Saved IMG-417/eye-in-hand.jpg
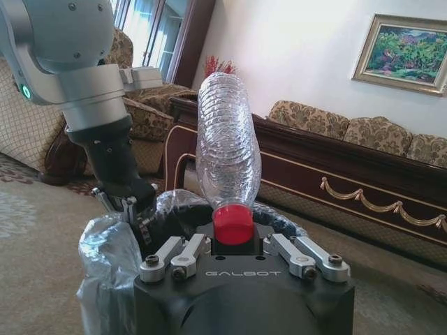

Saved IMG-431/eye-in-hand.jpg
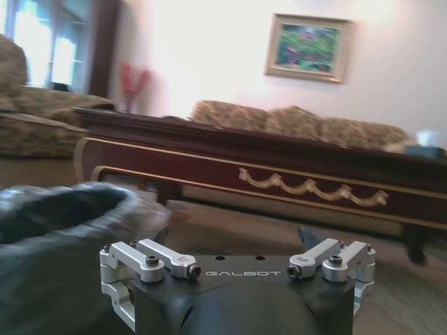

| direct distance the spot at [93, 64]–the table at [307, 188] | 2.9m |
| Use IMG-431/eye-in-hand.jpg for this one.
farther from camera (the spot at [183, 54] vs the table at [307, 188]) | The spot at [183, 54] |
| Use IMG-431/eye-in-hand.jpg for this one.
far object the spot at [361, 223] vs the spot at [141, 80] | The spot at [141, 80] |
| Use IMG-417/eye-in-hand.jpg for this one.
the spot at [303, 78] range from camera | 3.0m |
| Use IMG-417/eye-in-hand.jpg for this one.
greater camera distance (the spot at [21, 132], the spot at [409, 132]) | The spot at [409, 132] |
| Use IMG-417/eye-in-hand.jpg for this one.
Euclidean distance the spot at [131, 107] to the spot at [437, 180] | 1.3m |
